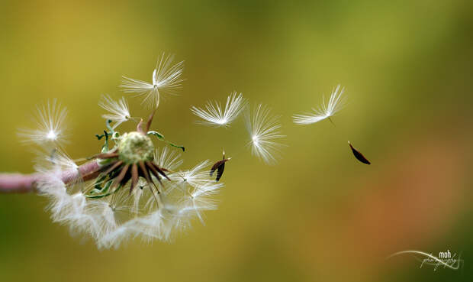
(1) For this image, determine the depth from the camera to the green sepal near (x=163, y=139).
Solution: 11.3 centimeters.
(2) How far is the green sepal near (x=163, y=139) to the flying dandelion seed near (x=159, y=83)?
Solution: 2.1 centimeters.
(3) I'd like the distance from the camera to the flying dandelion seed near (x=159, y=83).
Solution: 13.1 centimeters.
